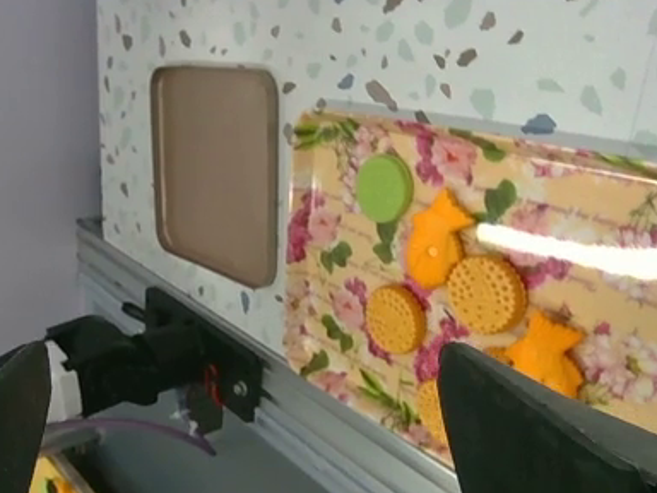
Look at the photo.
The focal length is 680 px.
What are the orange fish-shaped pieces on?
They are on the tray with the flower pattern.

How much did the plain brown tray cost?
The photo can't show what the brown tray cost.

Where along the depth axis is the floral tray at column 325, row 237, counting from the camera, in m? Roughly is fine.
0.51

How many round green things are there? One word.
One

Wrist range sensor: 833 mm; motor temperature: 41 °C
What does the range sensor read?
The wrist range sensor reads 833 mm.

